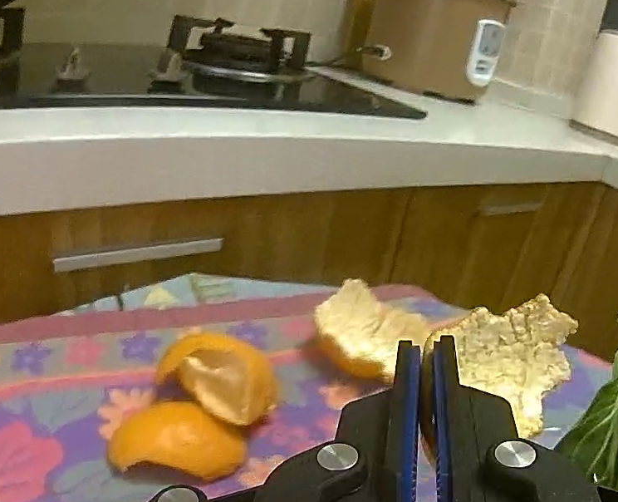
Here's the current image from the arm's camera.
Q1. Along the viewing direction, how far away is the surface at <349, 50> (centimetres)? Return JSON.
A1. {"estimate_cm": 105.0}

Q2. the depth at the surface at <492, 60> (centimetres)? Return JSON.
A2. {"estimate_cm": 85.5}

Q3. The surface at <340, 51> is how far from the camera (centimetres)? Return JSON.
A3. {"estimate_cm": 107.4}

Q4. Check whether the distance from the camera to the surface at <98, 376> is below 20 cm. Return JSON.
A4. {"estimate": false}

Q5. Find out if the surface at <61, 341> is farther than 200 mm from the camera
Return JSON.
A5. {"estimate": true}

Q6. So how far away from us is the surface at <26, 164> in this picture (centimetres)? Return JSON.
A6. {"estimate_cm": 30.8}

